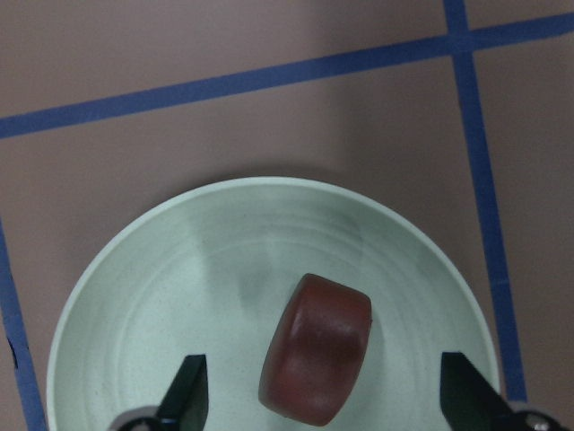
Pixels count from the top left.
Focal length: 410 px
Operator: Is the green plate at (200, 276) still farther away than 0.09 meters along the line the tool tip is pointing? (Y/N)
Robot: N.
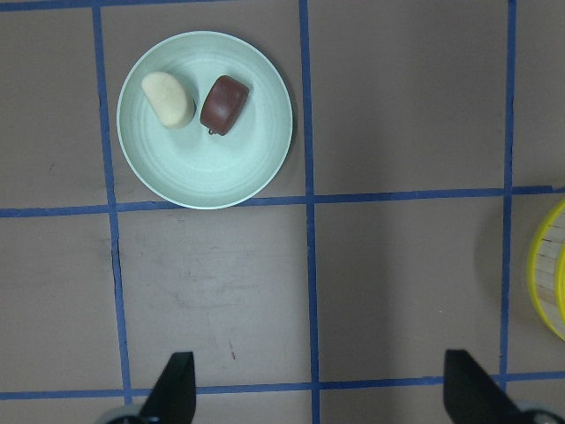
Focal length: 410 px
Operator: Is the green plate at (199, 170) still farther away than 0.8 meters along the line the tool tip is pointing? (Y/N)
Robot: N.
